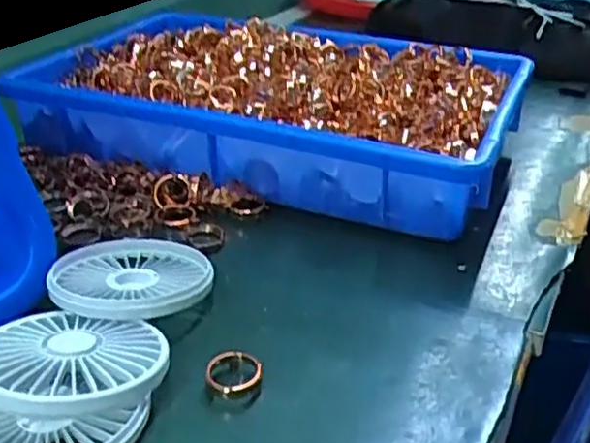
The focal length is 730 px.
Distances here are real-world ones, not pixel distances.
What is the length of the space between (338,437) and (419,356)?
6.9 cm

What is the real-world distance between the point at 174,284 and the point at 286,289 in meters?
0.06

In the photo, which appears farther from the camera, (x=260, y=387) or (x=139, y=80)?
(x=139, y=80)

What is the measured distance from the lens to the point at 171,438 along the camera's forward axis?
33.0cm

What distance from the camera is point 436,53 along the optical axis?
22.18 inches

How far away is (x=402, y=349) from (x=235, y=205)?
158 mm

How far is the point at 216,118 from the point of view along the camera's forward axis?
46.2 centimetres

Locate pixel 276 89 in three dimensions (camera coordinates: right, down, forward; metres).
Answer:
(-0.013, -0.096, 0.529)

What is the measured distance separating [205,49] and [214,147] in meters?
0.14

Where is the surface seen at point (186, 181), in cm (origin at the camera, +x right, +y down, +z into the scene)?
(-7.2, -2.6, 48.4)

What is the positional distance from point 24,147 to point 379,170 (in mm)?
270

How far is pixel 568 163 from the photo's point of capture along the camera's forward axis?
1.857 feet

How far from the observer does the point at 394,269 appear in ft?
1.46

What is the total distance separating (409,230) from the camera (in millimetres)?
458

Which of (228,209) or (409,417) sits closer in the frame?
(409,417)

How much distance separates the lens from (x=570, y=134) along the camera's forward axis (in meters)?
0.60

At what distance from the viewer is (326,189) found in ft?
1.52

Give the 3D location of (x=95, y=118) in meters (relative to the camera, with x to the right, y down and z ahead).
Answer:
(-0.140, -0.072, 0.512)

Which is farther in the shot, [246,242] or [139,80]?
[139,80]

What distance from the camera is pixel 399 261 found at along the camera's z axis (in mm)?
452

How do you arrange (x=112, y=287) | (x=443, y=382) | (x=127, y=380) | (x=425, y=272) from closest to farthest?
(x=127, y=380), (x=443, y=382), (x=112, y=287), (x=425, y=272)

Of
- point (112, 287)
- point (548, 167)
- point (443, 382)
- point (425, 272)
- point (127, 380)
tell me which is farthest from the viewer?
point (548, 167)

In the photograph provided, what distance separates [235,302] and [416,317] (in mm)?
100
